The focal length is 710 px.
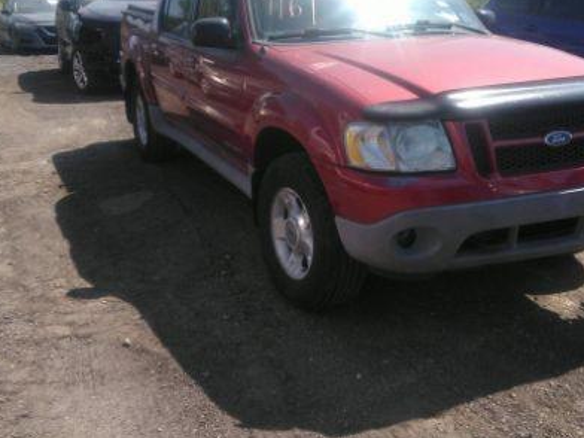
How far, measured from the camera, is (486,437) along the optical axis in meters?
2.75

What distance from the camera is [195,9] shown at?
5147 mm

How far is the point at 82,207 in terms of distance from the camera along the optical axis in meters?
5.62

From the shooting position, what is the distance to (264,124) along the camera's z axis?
3782mm

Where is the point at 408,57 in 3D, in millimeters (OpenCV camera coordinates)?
(605, -835, 3628)

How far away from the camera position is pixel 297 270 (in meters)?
3.71

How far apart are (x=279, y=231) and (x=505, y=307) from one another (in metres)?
1.26

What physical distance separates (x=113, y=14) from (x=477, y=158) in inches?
338

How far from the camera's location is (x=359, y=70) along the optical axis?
3.43m

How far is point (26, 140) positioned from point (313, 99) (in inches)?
212

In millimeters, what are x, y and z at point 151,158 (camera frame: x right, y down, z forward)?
(-1314, -568, 6720)

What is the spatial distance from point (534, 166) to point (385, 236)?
2.49 feet

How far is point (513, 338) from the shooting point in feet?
11.2

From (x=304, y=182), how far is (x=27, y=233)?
2.55 metres

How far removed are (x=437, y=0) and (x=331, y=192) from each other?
2103mm

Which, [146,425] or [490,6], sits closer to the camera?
[146,425]

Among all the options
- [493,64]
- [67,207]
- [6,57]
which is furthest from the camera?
[6,57]

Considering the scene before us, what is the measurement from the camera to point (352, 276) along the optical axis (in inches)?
135

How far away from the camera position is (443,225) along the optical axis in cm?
295

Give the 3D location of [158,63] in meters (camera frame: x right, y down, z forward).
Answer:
(-1.10, -1.29, 5.90)

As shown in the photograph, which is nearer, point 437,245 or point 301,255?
point 437,245

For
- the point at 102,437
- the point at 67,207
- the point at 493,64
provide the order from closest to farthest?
the point at 102,437 < the point at 493,64 < the point at 67,207

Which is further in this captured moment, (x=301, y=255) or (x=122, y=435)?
(x=301, y=255)
